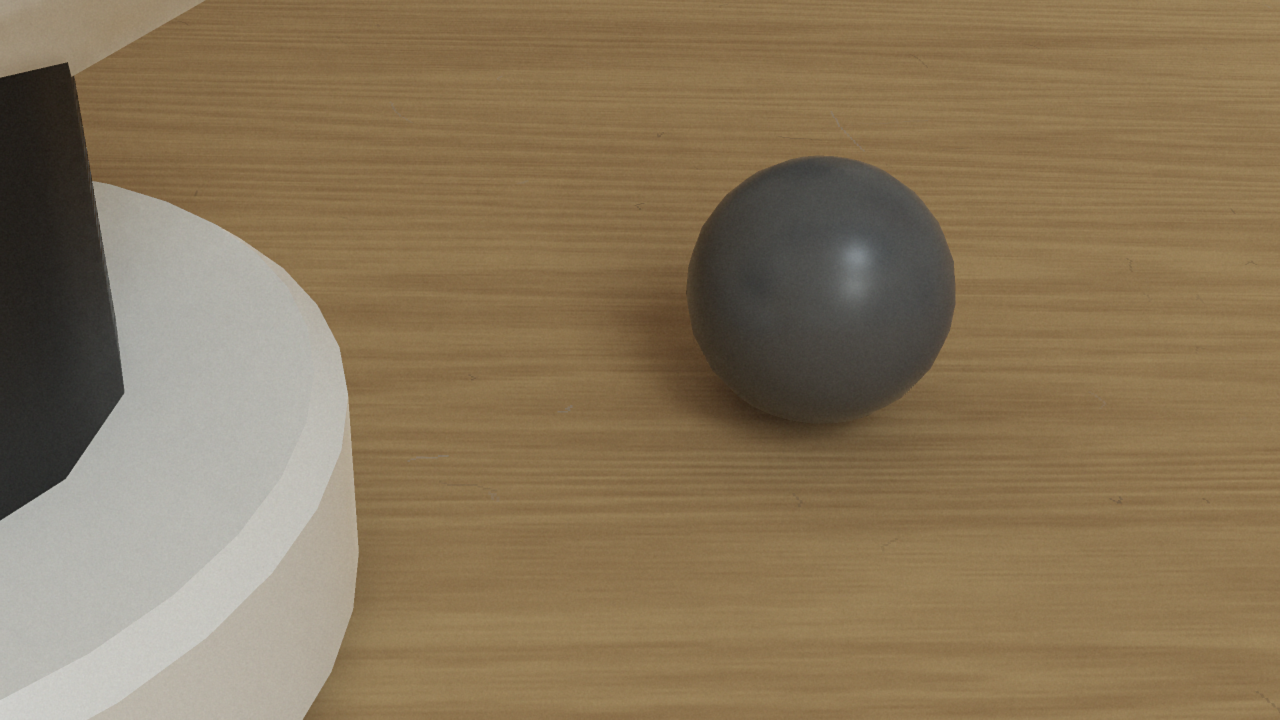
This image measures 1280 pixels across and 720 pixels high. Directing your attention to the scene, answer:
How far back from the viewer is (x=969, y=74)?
36.9cm

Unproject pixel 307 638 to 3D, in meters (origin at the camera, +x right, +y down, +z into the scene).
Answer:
(-0.040, 0.033, 0.179)

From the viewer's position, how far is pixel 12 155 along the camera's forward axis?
149mm

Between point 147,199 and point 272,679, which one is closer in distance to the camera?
point 272,679

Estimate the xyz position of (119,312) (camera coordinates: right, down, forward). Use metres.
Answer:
(-0.069, -0.006, 0.198)

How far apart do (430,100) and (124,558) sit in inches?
7.77

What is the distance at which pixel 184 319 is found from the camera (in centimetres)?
19.8

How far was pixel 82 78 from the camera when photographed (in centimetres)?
33.8

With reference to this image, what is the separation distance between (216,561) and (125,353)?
43 mm

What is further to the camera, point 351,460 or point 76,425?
point 351,460

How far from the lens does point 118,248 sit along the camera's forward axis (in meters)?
0.21

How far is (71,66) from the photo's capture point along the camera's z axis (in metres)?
0.16

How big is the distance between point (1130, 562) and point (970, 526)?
0.02m

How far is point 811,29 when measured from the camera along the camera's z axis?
388mm

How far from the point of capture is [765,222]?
0.22m

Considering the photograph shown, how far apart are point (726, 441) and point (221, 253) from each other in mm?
84

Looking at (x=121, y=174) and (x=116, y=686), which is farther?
(x=121, y=174)
